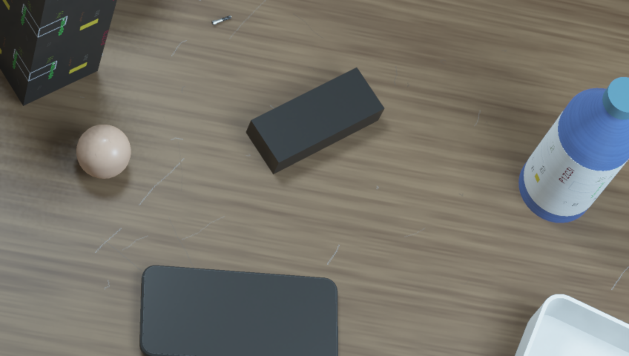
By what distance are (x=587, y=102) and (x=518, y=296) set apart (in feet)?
0.591

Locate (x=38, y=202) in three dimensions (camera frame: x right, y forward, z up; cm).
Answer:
(-21.7, 173.7, -2.0)

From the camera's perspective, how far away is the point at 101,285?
5.642 feet

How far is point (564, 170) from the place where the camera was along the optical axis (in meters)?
1.750

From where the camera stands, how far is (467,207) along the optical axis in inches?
71.44

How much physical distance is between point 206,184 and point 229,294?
9.8 centimetres

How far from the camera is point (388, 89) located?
6.049ft

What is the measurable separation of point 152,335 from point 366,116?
10.20 inches

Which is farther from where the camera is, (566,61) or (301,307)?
(566,61)

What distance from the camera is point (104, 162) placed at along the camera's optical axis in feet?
5.655

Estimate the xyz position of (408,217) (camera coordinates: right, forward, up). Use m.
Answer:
(0.076, 1.799, -0.032)

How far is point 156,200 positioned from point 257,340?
14.1 cm

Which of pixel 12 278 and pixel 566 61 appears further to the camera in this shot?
pixel 566 61

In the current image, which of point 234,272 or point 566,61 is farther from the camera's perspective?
point 566,61

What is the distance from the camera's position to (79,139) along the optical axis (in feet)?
5.702

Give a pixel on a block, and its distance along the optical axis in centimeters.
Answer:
(314, 120), 179.1 centimeters

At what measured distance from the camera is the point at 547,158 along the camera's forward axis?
176.5 cm

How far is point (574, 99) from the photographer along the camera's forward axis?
5.672 ft

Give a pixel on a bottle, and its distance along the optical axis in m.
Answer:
(578, 154), 1.720 m
